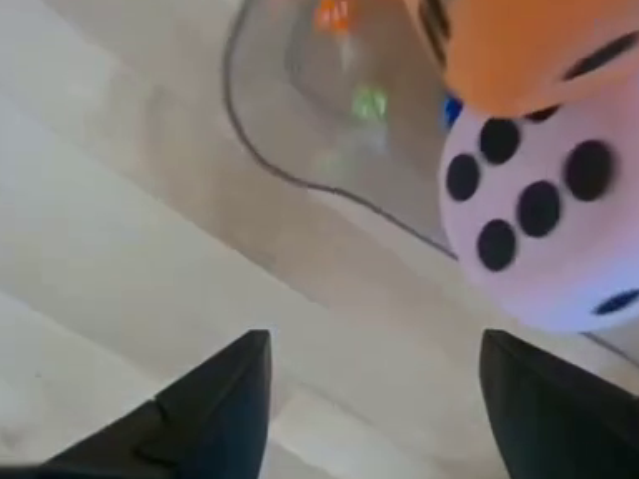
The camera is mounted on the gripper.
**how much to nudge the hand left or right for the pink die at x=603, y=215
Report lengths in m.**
right by 0.063 meters

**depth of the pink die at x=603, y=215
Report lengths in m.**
0.145 meters

